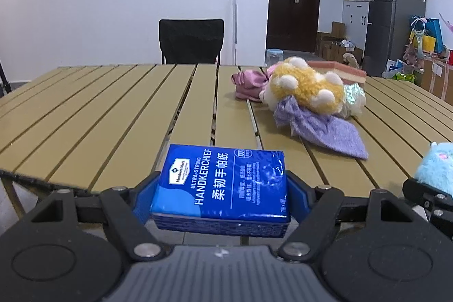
Prompt: For a 3 cm opening, is the blue handkerchief tissue pack narrow enough?
Response: no

Prompt: If you stretched a string from the slatted tan bench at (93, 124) straight to the black chair at (192, 41), how long would it be, in centimetres?
Response: 110.2 cm

